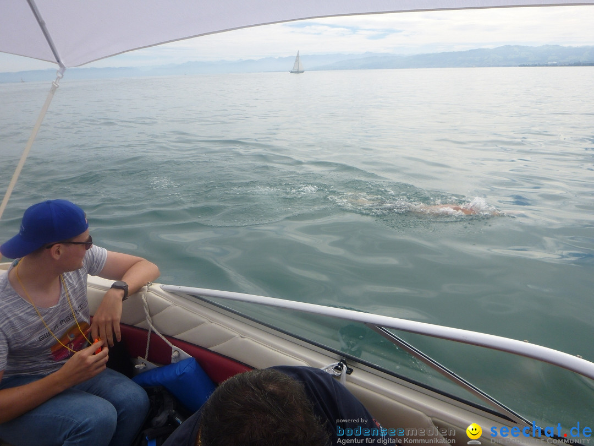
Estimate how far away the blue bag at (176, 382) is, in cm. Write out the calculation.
Endpoints: (140, 372), (203, 404)
True size ≈ 33.1 cm
Size in pixels = √((203 − 140)² + (404 − 372)²) = 71 px
Focal length ≈ 400 px
Distance from the camera = focal length × true size ÷ size in pixels = 400 × 33.1 ÷ 71 = 186.5 cm
